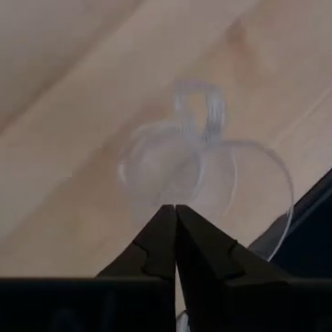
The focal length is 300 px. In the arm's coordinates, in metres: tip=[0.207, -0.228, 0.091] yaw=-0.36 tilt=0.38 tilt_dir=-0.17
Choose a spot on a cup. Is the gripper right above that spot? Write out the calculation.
Cup: pixel (206, 171)
Spot straight below the gripper: (107, 157)
Gap right in the picture ≈ 0.079 m
Gap up in the picture ≈ -0.019 m
Picture right, in the arm's axes = (cos(yaw), sin(yaw)) = (cos(-0.36), sin(-0.36)) = (0.936, -0.352)
Picture up, in the arm's axes = (-sin(yaw), cos(yaw)) = (0.352, 0.936)
Move = gap right × picture right + gap up × picture up = 0.079 × (0.936, -0.352) + (-0.019) × (0.352, 0.936) = (0.067, -0.046) m
Target = tip + move = (0.207, -0.228) + (0.067, -0.046) = (0.274, -0.274) m
Distance to move = √(0.067² + (-0.046)²) = 0.081 m
Lined up (within 0.02 m)? 0.081 ≥ 0.02, so no
